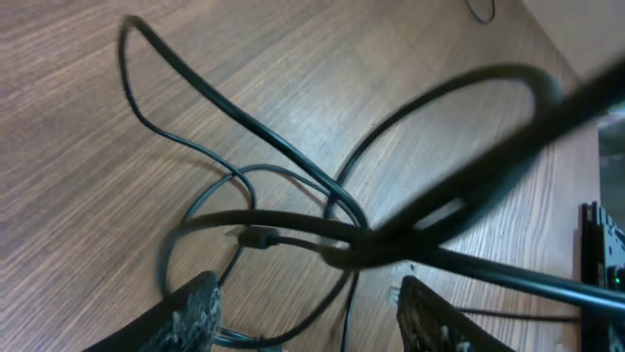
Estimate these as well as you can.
Operator: aligned with the small plug at (260, 238) within 50mm?
Robot: No.
Operator: Given the gripper's current pointing direction, how far ahead of the fingertips is the small plug at (260, 238) in millimeters?
Robot: 106
